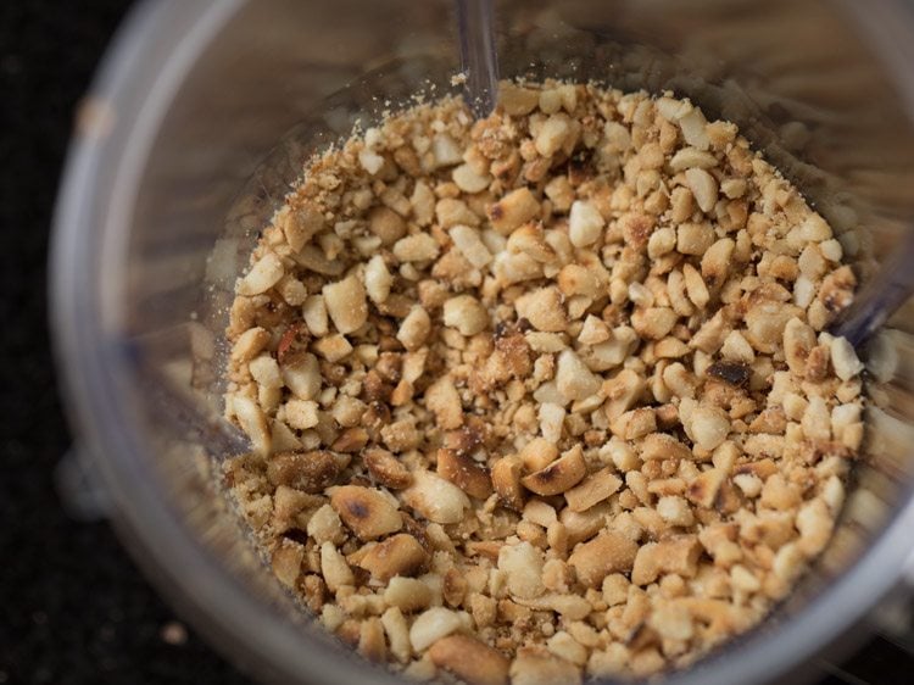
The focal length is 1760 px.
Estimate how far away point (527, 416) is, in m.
0.221
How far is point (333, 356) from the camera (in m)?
0.221
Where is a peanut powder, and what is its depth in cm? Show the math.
Pixel: (542, 389)
Edge pixels: (230, 462), (845, 340)
Apparent size = √((845 - 230)² + (462 - 340)²) = 627 px
True size ≈ 7.8 cm
Distance from the camera = focal length · true size / apparent size = 1760 · 7.8 / 627 = 21.9 cm
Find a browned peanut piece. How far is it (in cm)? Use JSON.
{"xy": [394, 557], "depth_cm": 21.1}
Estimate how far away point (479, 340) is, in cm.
22.4
